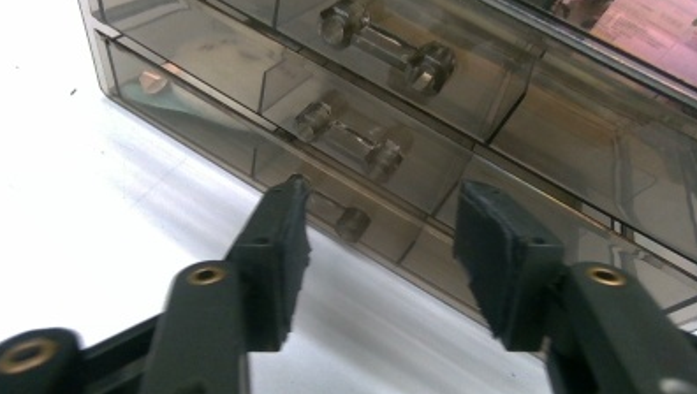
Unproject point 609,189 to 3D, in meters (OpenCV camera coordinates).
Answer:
(0.069, -0.002, 0.100)

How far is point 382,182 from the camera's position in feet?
0.391

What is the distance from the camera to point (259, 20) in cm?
11.6

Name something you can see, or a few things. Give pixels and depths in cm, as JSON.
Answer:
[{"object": "lowest handle", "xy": [354, 224], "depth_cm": 14.7}]

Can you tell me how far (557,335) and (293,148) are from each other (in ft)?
0.332

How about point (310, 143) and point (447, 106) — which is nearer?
point (447, 106)

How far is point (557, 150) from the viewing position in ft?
0.328

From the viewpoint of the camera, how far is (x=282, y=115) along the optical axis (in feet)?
0.437

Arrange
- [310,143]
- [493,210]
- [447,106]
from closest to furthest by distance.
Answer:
1. [493,210]
2. [447,106]
3. [310,143]

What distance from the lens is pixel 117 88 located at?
0.167m

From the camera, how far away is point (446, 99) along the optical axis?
10.4 cm

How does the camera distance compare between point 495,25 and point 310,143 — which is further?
point 310,143

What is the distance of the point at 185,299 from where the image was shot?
2.52 inches

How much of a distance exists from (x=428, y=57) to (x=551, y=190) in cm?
5.1

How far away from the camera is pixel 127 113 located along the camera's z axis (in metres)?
0.172

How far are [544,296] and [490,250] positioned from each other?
1.4cm

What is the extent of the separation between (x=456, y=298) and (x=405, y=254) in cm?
2.8

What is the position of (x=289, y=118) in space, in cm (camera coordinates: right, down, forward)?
(-2.0, -2.7, 13.3)
